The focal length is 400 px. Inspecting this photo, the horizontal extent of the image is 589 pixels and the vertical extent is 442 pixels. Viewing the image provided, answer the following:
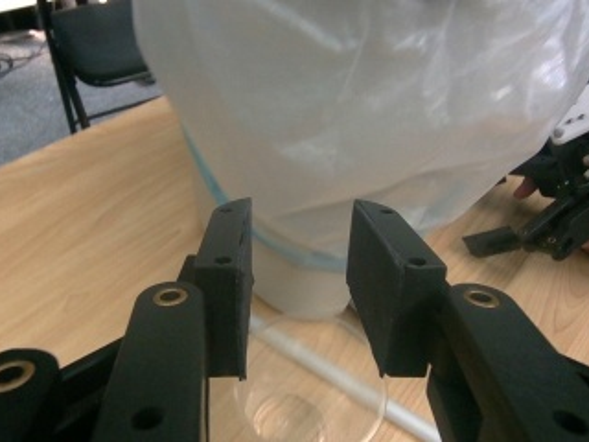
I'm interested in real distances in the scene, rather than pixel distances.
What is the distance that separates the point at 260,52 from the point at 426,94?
0.199 feet

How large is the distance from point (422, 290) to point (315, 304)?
212 millimetres

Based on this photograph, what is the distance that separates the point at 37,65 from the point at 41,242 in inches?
65.97

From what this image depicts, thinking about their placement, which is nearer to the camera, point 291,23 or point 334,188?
point 291,23

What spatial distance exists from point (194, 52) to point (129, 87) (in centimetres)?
147.5

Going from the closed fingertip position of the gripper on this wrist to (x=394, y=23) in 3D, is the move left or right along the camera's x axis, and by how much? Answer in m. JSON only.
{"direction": "right", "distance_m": 0.031}

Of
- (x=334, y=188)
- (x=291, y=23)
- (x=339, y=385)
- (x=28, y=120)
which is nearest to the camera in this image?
(x=291, y=23)

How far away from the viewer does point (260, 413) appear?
0.846ft

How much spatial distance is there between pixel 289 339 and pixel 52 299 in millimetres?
184

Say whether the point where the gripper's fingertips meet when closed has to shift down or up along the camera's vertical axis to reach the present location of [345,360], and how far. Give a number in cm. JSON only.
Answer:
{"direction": "down", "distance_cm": 9.2}

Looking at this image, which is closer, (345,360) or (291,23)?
(291,23)

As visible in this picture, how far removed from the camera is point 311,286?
10.31 inches

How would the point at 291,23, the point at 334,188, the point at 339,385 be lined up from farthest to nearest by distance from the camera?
the point at 339,385
the point at 334,188
the point at 291,23

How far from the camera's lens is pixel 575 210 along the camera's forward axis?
1.041 ft

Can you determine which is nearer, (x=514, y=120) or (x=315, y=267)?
(x=514, y=120)

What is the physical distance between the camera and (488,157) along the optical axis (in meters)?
0.176

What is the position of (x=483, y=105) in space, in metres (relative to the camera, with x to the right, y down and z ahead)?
(0.067, -0.041, 0.147)

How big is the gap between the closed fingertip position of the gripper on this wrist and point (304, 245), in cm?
10.1

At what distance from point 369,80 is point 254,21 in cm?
4.5

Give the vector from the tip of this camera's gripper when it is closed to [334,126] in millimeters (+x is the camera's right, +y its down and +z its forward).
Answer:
(14, -44, 41)

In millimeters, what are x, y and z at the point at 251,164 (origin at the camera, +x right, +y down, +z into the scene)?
(-20, -25, 177)

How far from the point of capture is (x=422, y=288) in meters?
0.078

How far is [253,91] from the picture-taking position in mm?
154

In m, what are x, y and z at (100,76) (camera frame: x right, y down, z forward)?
(-0.429, -0.319, 0.850)

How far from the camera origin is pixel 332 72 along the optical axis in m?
0.142

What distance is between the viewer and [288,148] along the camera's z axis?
163 millimetres

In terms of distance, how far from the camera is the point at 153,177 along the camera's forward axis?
39.3cm
